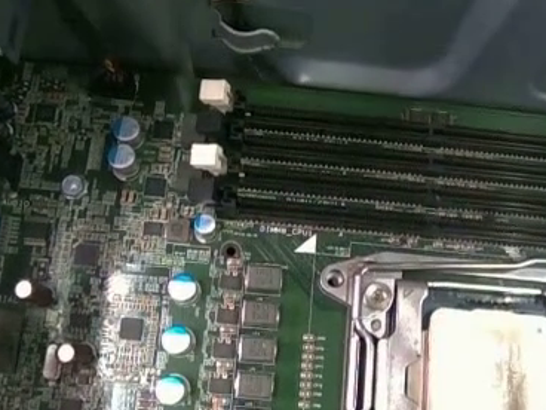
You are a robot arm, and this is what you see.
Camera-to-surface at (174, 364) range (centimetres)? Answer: 17.3 cm
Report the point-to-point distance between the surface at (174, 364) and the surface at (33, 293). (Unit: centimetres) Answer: 4.5 cm
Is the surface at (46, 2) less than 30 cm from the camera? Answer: yep
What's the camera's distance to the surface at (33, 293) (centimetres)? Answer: 16.7 cm
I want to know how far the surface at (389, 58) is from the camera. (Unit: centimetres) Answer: 18.9 cm
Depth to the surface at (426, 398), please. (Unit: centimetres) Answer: 16.4 cm
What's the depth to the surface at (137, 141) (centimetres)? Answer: 18.7 cm
